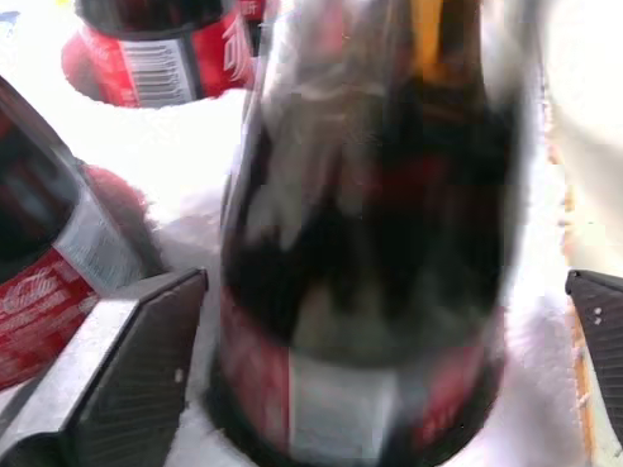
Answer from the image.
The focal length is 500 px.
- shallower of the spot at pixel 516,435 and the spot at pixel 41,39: the spot at pixel 516,435
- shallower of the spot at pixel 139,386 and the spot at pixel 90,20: the spot at pixel 139,386
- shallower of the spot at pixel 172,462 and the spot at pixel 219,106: the spot at pixel 172,462
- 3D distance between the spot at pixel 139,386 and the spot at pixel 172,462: 22mm
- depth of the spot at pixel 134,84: 149mm
